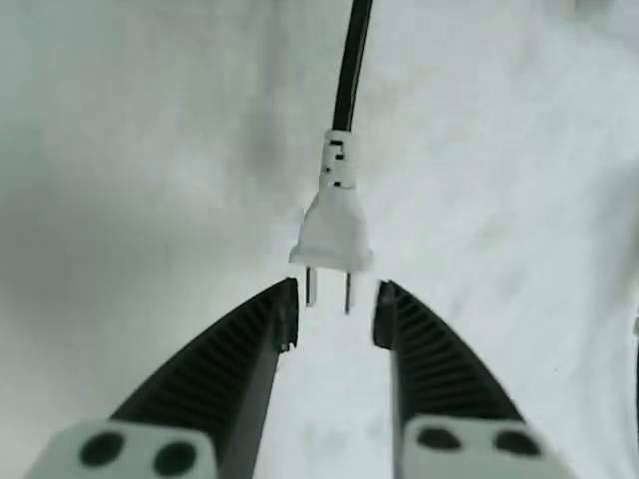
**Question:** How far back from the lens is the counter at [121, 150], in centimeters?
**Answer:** about 14.8 cm

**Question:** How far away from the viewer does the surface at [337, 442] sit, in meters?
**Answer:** about 0.186 m

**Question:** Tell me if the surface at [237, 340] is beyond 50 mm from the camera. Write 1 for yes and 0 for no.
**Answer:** 1

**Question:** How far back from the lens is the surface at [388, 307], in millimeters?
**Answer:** about 119 mm

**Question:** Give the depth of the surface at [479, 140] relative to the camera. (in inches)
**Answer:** about 5.9 in

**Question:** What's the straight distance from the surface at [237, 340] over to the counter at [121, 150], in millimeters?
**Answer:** about 82 mm

